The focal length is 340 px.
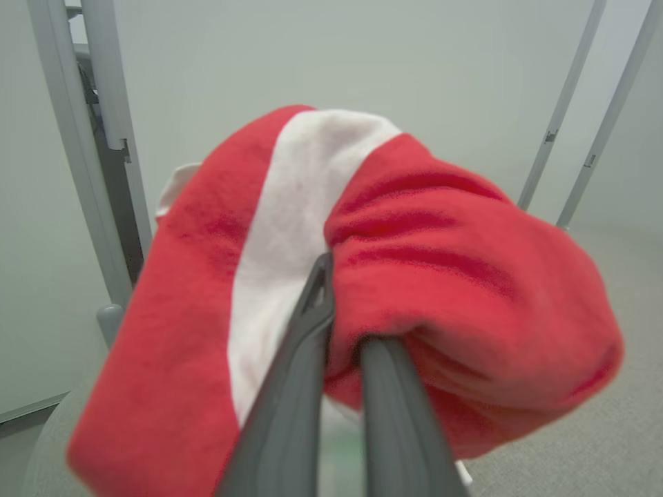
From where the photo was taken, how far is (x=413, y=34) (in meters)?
0.591

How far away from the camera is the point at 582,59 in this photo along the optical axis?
78.7 cm

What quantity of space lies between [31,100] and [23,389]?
1.550 ft

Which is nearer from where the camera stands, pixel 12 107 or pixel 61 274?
pixel 12 107

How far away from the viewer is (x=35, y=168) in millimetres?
420

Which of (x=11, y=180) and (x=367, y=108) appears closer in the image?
(x=11, y=180)

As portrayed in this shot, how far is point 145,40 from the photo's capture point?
1.347 feet

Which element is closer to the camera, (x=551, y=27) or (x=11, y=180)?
(x=11, y=180)

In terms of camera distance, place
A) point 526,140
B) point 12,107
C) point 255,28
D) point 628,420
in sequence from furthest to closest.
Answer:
1. point 526,140
2. point 255,28
3. point 12,107
4. point 628,420

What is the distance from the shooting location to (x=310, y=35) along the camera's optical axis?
1.658ft

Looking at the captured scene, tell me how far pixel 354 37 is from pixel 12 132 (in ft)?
1.585

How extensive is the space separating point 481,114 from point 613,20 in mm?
348

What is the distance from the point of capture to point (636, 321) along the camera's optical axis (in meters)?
0.411

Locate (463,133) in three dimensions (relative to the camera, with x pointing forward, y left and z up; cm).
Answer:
(79.4, -31.5, 27.6)

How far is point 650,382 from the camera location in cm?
32.8

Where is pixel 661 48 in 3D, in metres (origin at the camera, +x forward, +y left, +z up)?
(0.630, -0.681, 0.414)

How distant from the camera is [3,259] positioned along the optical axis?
17.67 inches

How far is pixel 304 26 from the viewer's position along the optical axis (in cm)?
49.4

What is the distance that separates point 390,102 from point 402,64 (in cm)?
6.9

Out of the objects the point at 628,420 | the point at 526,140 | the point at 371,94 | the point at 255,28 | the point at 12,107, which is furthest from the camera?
the point at 526,140

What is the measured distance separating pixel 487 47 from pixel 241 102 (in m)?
0.545

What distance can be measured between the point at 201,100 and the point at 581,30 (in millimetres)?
951

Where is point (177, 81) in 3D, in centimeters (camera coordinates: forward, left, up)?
(45.3, 20.5, 22.3)
